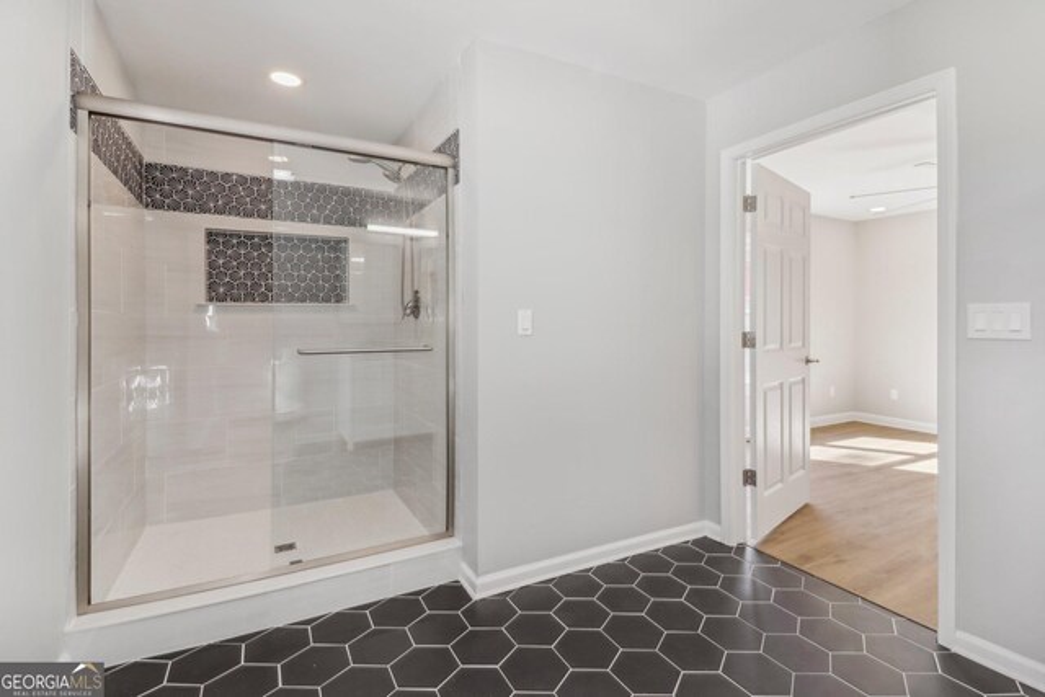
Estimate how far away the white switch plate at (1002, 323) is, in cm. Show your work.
Opposite edges: (966, 321), (1030, 321)
True size ≈ 22.0 cm
Size in pixels = 1030 - 966 = 64 px
Focal length ≈ 510 px
Depth = focal length * true size / size in pixels = 510 * 22.0 / 64 = 175.3 cm
